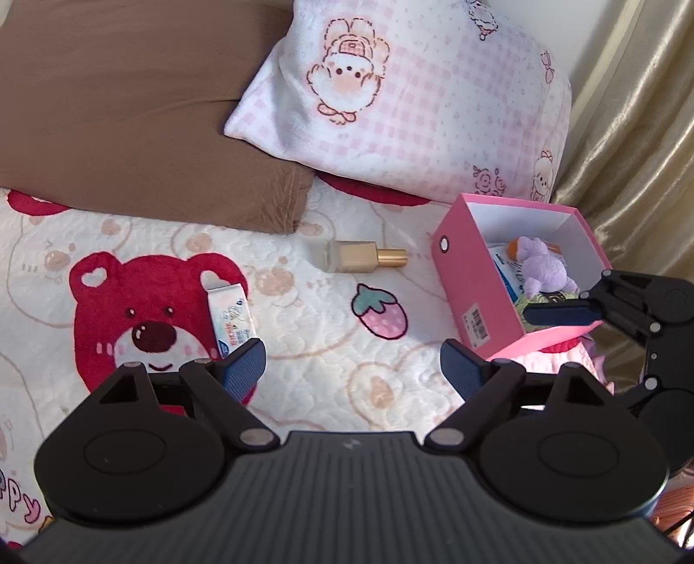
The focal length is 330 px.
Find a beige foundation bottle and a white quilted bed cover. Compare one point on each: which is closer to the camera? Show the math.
Beige foundation bottle: pixel (345, 255), depth ≈ 40.7 cm
White quilted bed cover: pixel (333, 375), depth ≈ 34.1 cm
Comparison: 34.1 < 40.7
Closer to the camera: white quilted bed cover
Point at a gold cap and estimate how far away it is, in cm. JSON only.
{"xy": [389, 257], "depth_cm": 42.7}
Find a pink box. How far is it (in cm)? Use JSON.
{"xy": [471, 231], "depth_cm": 37.8}
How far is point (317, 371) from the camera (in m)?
0.339
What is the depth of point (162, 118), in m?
0.325
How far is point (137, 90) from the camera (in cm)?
30.2
